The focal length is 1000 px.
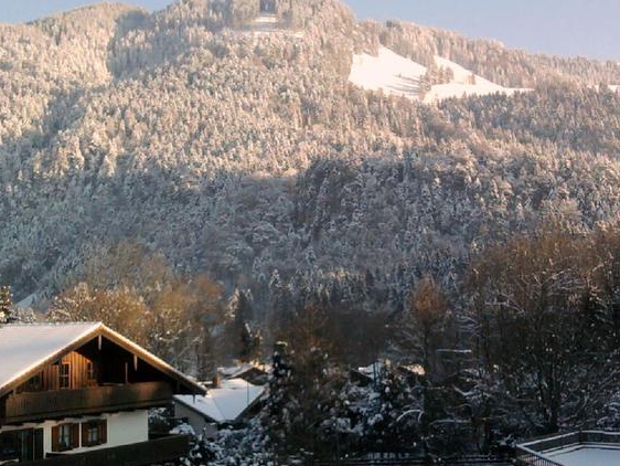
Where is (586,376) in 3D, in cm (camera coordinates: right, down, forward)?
(1619, 838, 5914)

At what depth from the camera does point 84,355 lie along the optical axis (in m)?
42.9

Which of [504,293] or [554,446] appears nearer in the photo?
[554,446]

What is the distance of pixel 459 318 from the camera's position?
76804mm

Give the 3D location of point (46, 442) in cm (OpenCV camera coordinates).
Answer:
(-1050, 835, 3954)

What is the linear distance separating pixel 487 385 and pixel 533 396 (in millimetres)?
2925

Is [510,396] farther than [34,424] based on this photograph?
Yes

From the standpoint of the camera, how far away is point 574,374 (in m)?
58.7

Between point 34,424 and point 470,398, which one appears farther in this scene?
point 470,398

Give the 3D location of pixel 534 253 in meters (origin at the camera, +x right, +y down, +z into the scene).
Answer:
(17.84, 1.63, 80.07)

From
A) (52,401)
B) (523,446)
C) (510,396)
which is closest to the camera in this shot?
(52,401)

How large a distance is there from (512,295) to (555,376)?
29.0ft

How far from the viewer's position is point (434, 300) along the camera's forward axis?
7498 centimetres

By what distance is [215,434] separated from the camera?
204ft

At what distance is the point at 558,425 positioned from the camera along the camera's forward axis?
57140 mm

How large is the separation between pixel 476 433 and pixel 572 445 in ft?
48.8

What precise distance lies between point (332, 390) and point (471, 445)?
2272 cm

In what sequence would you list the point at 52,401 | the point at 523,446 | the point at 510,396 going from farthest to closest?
the point at 510,396, the point at 523,446, the point at 52,401

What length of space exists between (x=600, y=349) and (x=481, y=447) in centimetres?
960

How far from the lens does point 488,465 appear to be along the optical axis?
186 feet

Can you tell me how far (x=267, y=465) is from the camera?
50.6 metres

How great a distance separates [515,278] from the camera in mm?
70390

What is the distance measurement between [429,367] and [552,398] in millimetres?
9249
